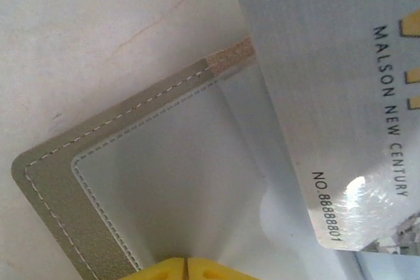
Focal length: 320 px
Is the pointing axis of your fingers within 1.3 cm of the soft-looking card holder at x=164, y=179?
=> no
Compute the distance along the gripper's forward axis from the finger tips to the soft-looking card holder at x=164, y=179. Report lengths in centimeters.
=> Around 1.2 cm to go.
